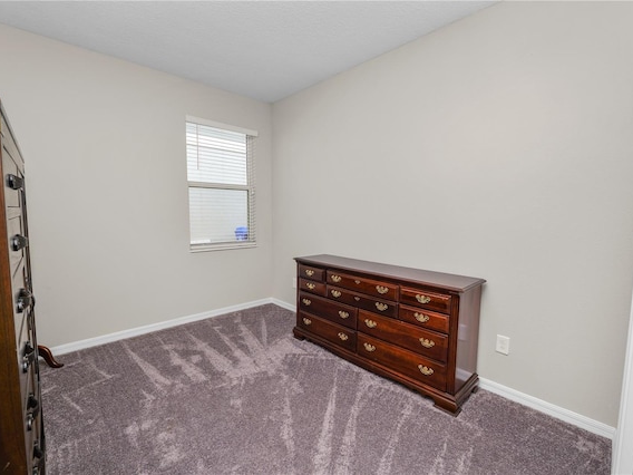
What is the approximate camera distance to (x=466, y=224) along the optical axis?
217 centimetres

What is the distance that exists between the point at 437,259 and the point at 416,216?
37cm

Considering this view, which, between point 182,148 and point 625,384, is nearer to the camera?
point 625,384

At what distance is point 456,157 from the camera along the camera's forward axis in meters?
2.19

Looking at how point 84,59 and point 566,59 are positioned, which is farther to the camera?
point 84,59

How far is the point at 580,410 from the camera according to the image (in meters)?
1.74

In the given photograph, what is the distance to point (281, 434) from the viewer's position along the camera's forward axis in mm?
1714

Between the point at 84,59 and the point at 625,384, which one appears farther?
the point at 84,59

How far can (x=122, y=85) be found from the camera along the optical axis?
2.83 m

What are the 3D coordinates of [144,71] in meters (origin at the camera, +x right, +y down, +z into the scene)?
(-1.57, -1.52, 2.94)

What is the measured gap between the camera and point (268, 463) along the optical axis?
1.53m

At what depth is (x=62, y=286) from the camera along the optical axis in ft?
8.74

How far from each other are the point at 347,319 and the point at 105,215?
229cm

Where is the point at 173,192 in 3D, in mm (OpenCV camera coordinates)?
(-1430, -452, 3200)

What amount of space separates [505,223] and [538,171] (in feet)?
1.18

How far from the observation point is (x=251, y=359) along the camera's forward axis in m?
2.55

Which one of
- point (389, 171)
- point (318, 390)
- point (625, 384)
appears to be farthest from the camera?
point (389, 171)

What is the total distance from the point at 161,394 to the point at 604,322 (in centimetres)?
269

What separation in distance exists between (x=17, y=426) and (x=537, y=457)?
6.77 feet

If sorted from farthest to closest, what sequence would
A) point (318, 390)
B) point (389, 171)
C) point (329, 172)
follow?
point (329, 172) > point (389, 171) > point (318, 390)

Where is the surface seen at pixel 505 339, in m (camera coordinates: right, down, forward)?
(1.25, 0.67, 2.02)

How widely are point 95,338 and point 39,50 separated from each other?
234cm

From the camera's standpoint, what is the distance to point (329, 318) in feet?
8.67
